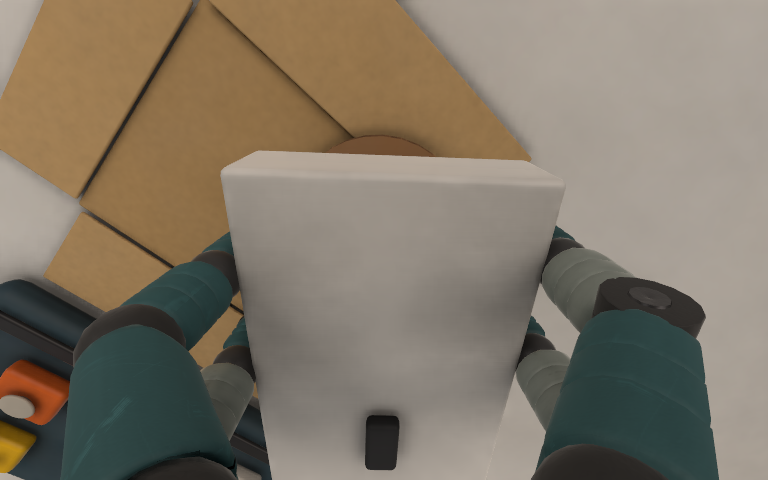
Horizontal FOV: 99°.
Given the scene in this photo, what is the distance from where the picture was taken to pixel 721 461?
31.3 centimetres

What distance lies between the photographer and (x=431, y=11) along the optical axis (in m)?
0.162

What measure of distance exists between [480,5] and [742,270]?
0.814ft

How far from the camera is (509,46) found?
16.9 centimetres

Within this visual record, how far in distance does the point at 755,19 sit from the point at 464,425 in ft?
0.792

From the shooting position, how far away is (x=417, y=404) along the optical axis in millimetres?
119

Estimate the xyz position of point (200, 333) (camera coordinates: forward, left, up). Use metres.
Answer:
(0.081, 0.045, -0.023)

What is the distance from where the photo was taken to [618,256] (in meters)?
0.220

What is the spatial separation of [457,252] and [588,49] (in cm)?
15.2

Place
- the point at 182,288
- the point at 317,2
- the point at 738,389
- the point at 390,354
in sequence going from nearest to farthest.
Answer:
the point at 182,288, the point at 390,354, the point at 317,2, the point at 738,389

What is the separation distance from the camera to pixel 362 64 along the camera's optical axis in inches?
6.49

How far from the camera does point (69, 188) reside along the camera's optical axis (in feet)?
0.615

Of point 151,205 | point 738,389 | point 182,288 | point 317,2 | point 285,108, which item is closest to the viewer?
point 182,288

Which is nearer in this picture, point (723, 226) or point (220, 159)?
point (220, 159)

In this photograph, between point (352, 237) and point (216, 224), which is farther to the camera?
point (216, 224)

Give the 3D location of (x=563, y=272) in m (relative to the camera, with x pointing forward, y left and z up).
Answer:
(0.087, -0.047, -0.008)

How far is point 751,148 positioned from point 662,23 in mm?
96

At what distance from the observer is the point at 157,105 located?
6.83 inches

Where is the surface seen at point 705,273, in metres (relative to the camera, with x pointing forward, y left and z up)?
(0.227, -0.220, -0.023)

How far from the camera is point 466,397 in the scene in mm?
117

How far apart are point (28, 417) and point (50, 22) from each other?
24.3 cm

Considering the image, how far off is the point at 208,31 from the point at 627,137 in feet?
0.751

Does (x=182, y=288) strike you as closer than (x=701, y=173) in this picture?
Yes
